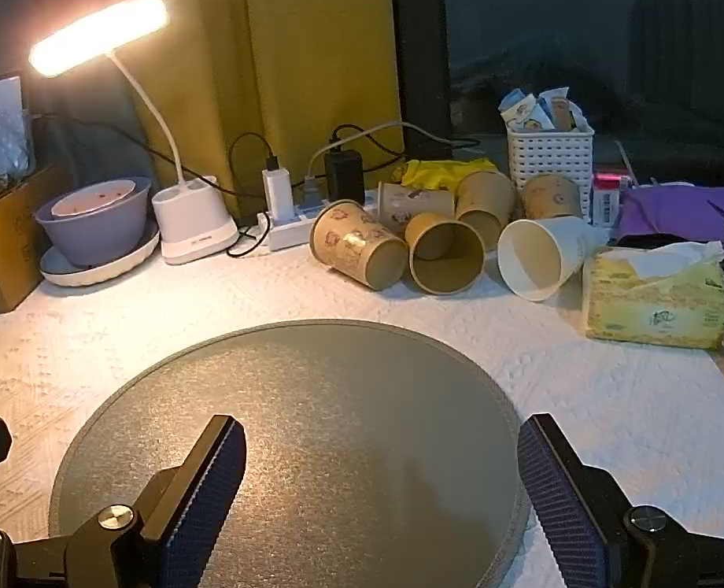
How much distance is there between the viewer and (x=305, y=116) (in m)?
0.578

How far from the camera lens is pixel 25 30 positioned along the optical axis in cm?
50.5

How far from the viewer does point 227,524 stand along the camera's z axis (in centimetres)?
24.5

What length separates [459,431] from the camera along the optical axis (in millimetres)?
290

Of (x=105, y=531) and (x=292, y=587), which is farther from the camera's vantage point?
(x=292, y=587)

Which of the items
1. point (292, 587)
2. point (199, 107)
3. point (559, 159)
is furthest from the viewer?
point (199, 107)

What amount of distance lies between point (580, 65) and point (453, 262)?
1.430 ft

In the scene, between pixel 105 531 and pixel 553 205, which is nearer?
pixel 105 531

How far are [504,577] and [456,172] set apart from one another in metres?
0.464

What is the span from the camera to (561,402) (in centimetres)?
30.0

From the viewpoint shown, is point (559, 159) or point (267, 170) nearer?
point (559, 159)

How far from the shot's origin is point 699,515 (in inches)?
7.82

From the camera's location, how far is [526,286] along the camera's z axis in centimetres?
42.5

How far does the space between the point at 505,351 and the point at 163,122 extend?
45.8 centimetres

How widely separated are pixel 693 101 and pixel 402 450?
823 mm

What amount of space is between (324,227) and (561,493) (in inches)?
16.17

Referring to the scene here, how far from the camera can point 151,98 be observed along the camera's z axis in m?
0.530

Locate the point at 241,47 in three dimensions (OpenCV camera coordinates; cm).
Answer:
(-15.2, -30.5, 53.5)

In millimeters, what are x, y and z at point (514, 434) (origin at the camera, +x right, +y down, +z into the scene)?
(93, 87, 280)

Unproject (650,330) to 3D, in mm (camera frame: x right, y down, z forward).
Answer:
(217, 28, 320)

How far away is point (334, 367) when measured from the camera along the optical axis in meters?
0.363

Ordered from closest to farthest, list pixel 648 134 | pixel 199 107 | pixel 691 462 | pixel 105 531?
1. pixel 105 531
2. pixel 691 462
3. pixel 199 107
4. pixel 648 134

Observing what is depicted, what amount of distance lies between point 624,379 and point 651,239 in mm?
194
